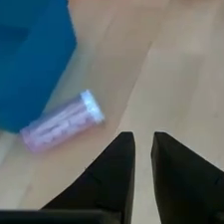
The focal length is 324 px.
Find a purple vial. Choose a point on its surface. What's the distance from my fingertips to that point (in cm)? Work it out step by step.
Where the fingertips would meet: at (142, 152), depth ≈ 11.0 cm
Purple vial: at (62, 122), depth ≈ 24.1 cm
Forward = object depth - fingertip depth = 24.1 - 11.0 = 13.1 cm
Right of the fingertips ≈ -4.8 cm
Down from the fingertips ≈ 0.0 cm
Total distance = sqrt(forward^2 + right^2 + down^2) = sqrt(13.1^2 + (-4.8)^2 + 0.0^2) = 14.0 cm
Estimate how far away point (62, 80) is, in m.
0.29
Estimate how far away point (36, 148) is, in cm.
24.7
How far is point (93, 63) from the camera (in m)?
0.29
